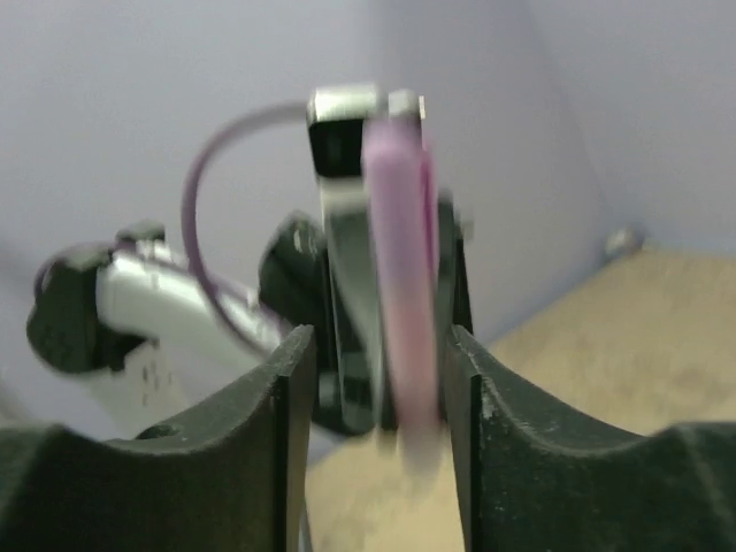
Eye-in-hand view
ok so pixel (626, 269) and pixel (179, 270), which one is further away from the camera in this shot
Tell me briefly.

Pixel (626, 269).

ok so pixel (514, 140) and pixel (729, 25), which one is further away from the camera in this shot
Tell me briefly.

Pixel (514, 140).

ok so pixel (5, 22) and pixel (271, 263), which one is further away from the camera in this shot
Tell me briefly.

Pixel (5, 22).

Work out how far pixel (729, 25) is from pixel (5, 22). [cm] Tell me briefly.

About 93.8 cm.

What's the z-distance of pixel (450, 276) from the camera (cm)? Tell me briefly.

Around 21.5 cm.

